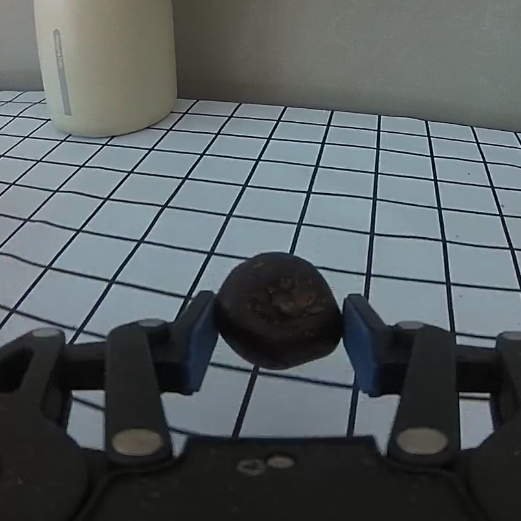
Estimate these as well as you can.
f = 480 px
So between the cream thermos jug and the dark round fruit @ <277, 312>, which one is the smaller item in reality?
dark round fruit

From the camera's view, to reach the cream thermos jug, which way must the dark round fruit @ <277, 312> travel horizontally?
left

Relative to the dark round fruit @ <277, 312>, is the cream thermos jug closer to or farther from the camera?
farther

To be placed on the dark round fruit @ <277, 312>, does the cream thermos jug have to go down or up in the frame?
down

